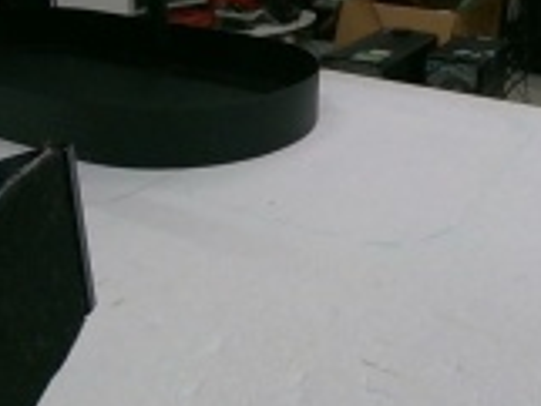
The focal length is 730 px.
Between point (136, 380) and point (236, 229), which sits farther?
point (236, 229)

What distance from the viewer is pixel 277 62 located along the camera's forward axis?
1.475ft

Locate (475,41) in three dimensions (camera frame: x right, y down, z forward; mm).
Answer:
(580, -455, 1985)

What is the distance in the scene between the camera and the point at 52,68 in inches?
20.07

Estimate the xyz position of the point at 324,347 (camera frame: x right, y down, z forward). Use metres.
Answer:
(0.017, 0.043, 0.223)

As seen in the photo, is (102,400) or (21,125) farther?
(21,125)

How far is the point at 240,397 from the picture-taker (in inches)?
8.07

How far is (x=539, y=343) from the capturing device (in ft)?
0.720

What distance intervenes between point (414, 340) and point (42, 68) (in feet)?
1.224

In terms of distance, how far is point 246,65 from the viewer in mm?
465

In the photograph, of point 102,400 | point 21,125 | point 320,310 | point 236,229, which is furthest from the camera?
point 21,125

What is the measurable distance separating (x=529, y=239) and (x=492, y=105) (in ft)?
0.556

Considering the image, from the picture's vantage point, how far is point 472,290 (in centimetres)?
24.8

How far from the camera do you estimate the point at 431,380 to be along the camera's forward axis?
0.677 feet

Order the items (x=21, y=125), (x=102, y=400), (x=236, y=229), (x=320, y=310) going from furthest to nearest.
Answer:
1. (x=21, y=125)
2. (x=236, y=229)
3. (x=320, y=310)
4. (x=102, y=400)

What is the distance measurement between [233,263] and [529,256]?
10.9cm

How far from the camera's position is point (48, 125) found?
35.8 centimetres

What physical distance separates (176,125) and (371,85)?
17.5 centimetres

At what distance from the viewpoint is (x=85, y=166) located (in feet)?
1.165

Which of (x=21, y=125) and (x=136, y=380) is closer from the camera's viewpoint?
(x=136, y=380)

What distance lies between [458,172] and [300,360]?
157 millimetres

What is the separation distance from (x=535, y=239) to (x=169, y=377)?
15.0cm

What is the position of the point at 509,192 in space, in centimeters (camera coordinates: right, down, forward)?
(10.7, -0.5, 31.7)
